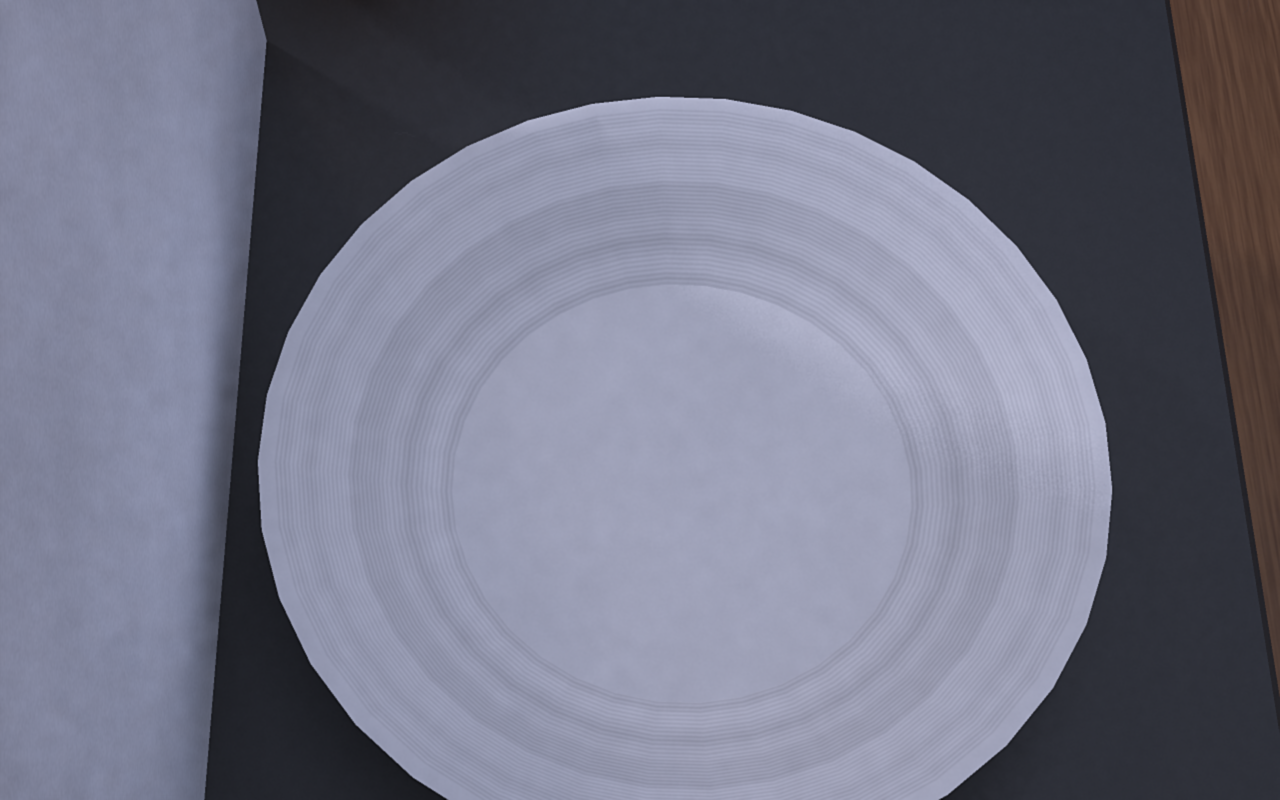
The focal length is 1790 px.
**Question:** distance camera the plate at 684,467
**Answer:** about 36.4 centimeters

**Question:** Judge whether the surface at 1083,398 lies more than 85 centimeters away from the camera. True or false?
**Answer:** false

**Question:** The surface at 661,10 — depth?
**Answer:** about 42.3 centimeters

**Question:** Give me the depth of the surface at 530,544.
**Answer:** about 35.6 centimeters

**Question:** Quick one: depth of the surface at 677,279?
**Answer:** about 38.4 centimeters

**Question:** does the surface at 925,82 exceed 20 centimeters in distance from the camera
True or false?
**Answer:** true

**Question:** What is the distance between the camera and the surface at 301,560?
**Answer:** about 33.5 centimeters

